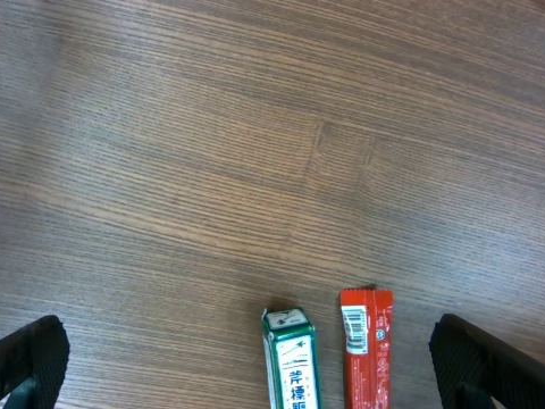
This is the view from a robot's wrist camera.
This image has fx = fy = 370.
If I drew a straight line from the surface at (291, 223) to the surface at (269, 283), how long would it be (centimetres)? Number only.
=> 4.3
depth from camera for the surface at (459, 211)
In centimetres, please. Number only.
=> 26.2
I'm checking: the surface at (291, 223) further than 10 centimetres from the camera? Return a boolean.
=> true
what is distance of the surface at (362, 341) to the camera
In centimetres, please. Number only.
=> 25.0
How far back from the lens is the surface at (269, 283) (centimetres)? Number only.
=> 24.6
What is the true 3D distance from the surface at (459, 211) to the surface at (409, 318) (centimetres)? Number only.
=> 8.2
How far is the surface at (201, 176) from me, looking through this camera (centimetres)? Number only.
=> 23.1
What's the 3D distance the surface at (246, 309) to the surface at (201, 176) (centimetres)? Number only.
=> 9.3
